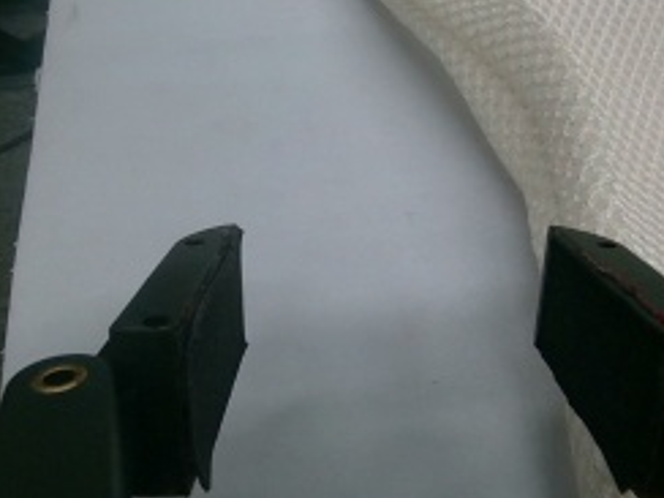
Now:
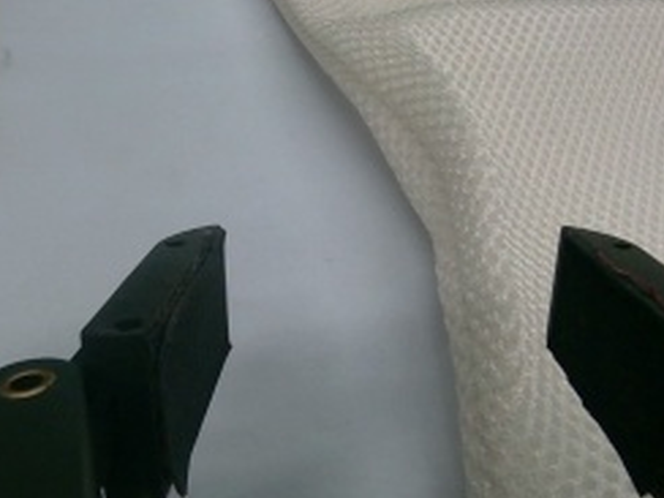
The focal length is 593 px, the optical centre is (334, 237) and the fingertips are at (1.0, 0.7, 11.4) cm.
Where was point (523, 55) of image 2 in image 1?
[620, 0]
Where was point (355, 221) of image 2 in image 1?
[437, 175]
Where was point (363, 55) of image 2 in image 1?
out of view
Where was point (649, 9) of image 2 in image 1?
out of view
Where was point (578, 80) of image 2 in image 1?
out of view
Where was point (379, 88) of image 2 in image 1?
[465, 32]
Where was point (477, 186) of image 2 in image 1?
[581, 129]
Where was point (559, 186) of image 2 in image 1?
[660, 139]
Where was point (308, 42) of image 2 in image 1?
out of view
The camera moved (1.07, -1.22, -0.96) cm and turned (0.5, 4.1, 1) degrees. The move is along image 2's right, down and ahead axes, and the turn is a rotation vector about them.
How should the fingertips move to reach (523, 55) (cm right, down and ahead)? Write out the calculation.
Same point in image 1: (620, 0)
Lens distortion: small
Corrected for the turn = (620, 0) rotated by (-0.5, -4.1, -1) degrees = (565, 9)
Shift in y = 9 - 55 = -46 px
Pixels from centre = 9 - 237 = -228 px
Depth = (focal length · move down - pixels from centre · move ahead) / shift = (593 · (-1.22) - (-228) · (-0.96)) / (-46) = (-723.46 - 218.88) / (-46) = -942.34 / (-46) = 20.5 cm
Right of the camera = (x - centre x) · depth / focal length = (523 - 334) · 20.5 / 593 = 6.5 cm
Down from the camera = (y - centre y) · depth / focal length = (55 - 237) · 20.5 / 593 = -6.3 cm
Offset = (right, down, depth) - fingertips = (6.5, -6.3, 20.5) - (1.0, 0.7, 11.4) = (5.5, -7.0, 9.1) cm
Is that point where the fingertips would close? no
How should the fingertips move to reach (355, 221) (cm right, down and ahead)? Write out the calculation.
Same point in image 1: (437, 175)
Lens distortion: small
Corrected for the turn = (437, 175) rotated by (-0.5, -4.1, -1) degrees = (393, 179)
Shift in y = 179 - 221 = -42 px
Pixels from centre = 179 - 237 = -58 px
Depth = (focal length · move down - pixels from centre · move ahead) / shift = (593 · (-1.22) - (-58) · (-0.96)) / (-42) = (-723.46 - 55.68) / (-42) = -779.14 / (-42) = 18.6 cm
Right of the camera = (x - centre x) · depth / focal length = (355 - 334) · 18.6 / 593 = 0.7 cm
Down from the camera = (y - centre y) · depth / focal length = (221 - 237) · 18.6 / 593 = -0.5 cm
Offset = (right, down, depth) - fingertips = (0.7, -0.5, 18.6) - (1.0, 0.7, 11.4) = (-0.3, -1.2, 7.2) cm
Is that point where the fingertips would close? no
